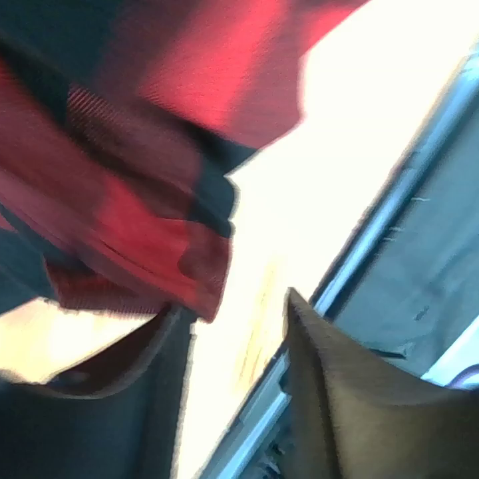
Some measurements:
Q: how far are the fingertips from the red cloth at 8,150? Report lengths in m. 0.084 m
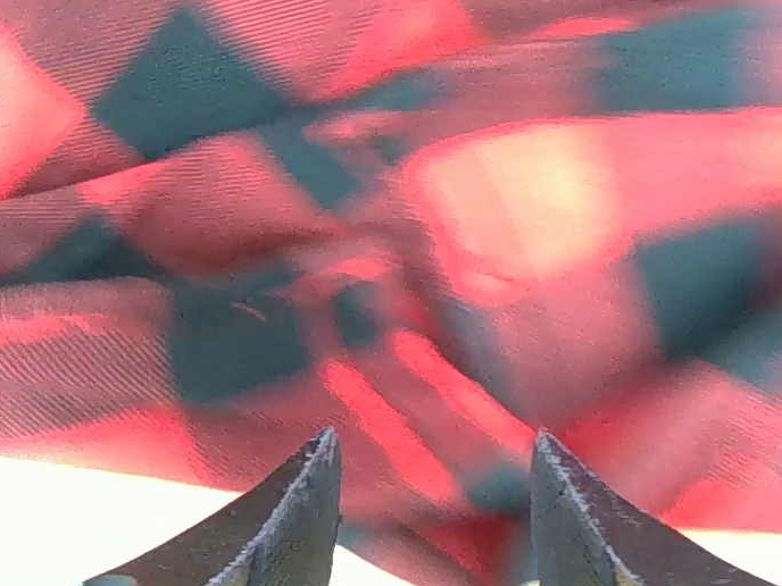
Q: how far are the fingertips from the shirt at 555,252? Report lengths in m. 0.063 m
